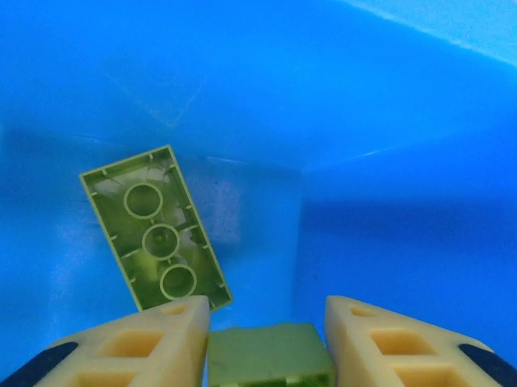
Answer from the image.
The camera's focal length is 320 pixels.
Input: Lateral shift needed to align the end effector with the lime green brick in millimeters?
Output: Approximately 1 millimeter to the right.
